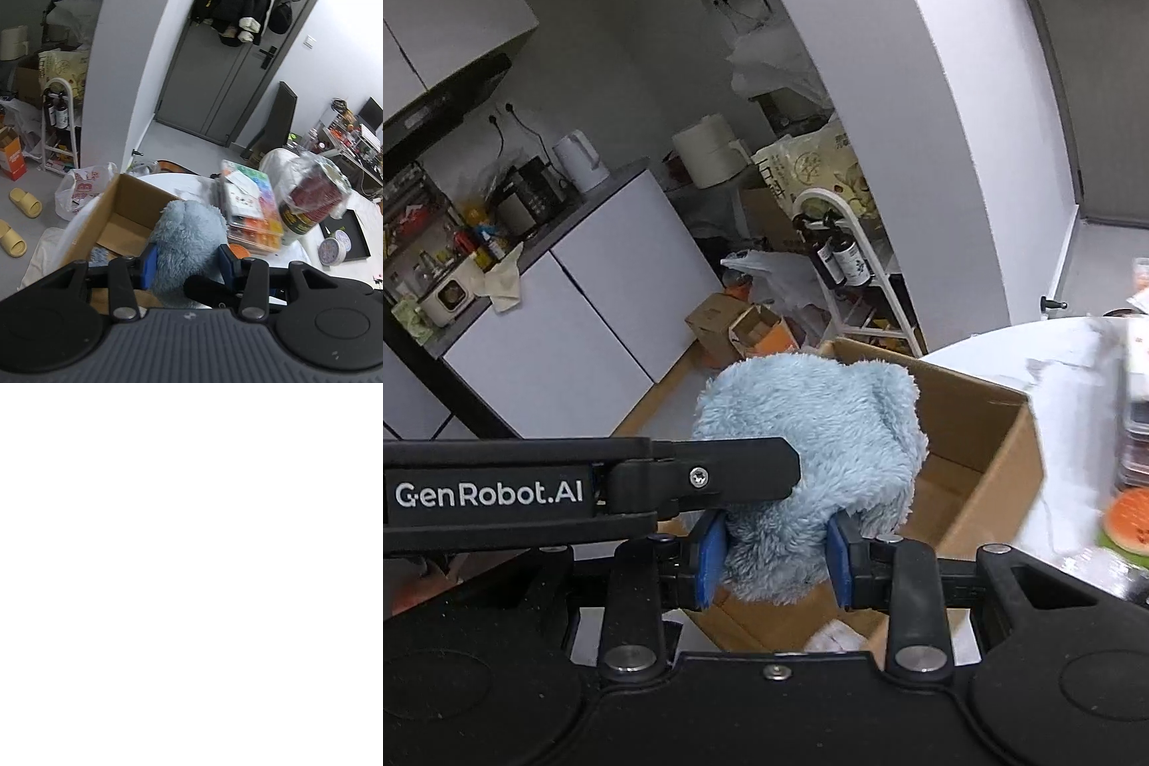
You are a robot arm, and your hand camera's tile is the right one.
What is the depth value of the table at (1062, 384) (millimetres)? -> I'd say 353 millimetres.
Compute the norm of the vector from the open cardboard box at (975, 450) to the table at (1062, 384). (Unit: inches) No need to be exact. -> About 5 inches apart.
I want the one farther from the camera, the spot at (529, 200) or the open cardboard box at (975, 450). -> The spot at (529, 200) lies farther out.
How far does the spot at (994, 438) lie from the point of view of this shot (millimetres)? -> I'd estimate 289 millimetres.
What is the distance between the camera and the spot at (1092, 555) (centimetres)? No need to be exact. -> 20 centimetres.
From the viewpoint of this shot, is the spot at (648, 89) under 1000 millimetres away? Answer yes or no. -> No.
